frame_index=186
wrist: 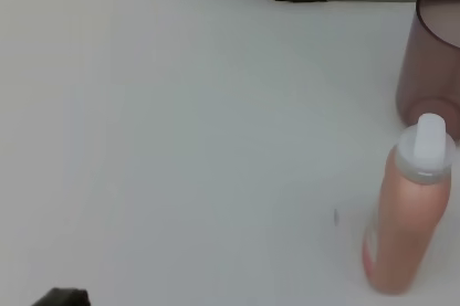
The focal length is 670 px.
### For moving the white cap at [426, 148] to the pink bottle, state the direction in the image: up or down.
Down

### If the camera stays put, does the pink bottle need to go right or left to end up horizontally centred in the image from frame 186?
Left

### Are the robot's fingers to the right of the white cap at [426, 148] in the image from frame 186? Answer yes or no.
No

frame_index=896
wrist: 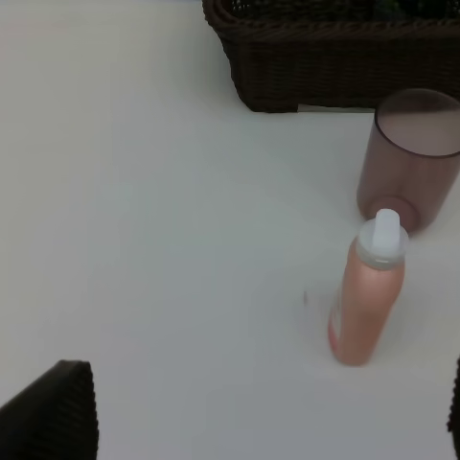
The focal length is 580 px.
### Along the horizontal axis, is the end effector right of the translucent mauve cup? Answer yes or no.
No

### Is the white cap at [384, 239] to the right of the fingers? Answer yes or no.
Yes

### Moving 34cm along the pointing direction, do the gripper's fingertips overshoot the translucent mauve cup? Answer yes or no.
Yes

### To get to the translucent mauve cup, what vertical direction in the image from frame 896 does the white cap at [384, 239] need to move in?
Up

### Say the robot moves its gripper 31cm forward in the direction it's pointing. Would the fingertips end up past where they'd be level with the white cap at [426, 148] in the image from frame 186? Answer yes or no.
Yes

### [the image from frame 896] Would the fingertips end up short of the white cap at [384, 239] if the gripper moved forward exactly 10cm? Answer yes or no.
Yes

